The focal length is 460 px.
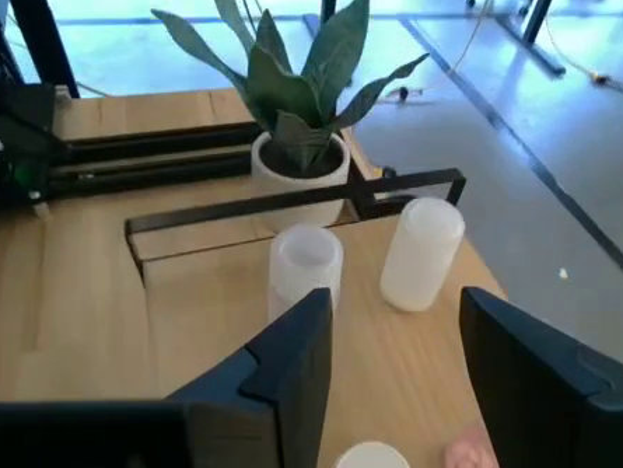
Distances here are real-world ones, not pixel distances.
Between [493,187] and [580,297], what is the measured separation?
60.2 cm

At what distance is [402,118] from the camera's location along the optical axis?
2213 millimetres

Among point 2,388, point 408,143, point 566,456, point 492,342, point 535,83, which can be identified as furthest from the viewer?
point 535,83

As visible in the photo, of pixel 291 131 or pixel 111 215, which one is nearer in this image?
pixel 291 131

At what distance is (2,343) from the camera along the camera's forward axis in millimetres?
389

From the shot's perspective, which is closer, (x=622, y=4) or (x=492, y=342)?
(x=492, y=342)

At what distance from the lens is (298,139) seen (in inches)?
15.42

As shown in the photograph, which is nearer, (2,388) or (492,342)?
(492,342)

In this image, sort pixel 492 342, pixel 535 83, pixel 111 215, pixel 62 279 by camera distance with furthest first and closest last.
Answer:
pixel 535 83
pixel 111 215
pixel 62 279
pixel 492 342

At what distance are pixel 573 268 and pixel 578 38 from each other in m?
2.28

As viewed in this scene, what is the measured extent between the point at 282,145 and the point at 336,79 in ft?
0.25

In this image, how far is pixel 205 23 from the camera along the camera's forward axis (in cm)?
278.4

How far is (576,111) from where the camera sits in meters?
2.38

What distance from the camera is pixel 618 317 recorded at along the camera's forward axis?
1467 mm

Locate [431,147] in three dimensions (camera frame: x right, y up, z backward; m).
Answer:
(0.564, 0.402, -2.067)

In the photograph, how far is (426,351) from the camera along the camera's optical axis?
24.2 centimetres

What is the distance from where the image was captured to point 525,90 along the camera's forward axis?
2.50 metres

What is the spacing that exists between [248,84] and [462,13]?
3425 millimetres

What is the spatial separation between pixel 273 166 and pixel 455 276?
24.0 centimetres

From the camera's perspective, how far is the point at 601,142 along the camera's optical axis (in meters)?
2.19

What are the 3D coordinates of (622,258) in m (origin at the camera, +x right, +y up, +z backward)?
(1.221, -0.097, -1.657)

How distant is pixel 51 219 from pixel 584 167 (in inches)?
87.75

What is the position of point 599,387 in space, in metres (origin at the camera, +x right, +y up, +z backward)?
(0.039, -0.021, -0.057)
